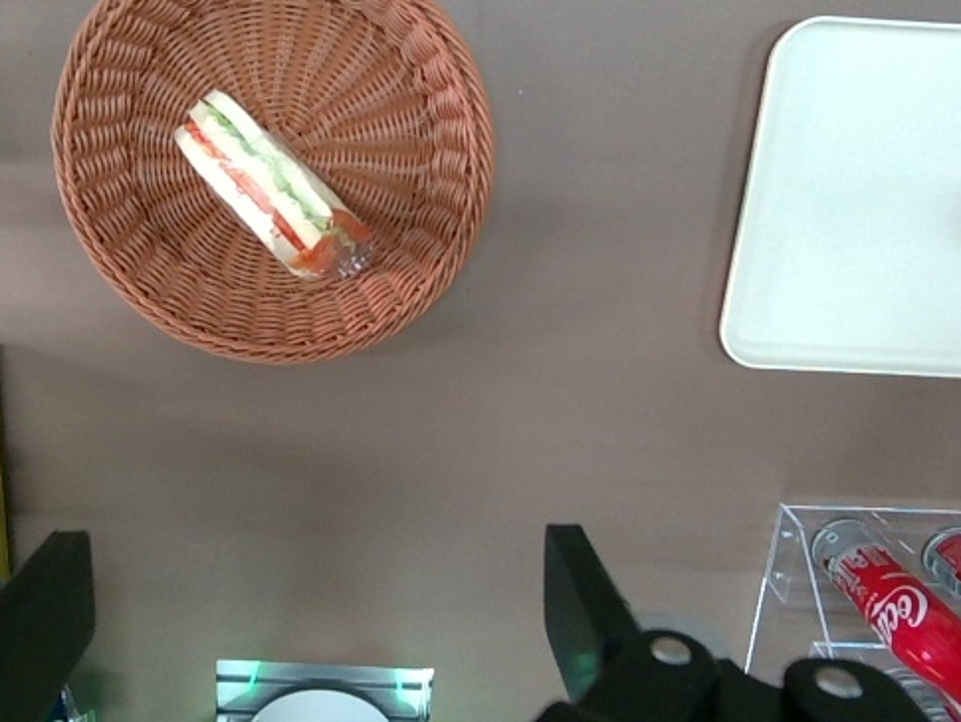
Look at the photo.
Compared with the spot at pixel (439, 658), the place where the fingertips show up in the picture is higher.
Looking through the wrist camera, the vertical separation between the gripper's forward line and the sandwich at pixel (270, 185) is 0.044 meters up.
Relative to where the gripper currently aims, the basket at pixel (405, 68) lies 0.039 meters right and 0.120 meters up.
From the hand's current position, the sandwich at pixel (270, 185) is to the left.
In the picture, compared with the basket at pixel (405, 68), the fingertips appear lower.
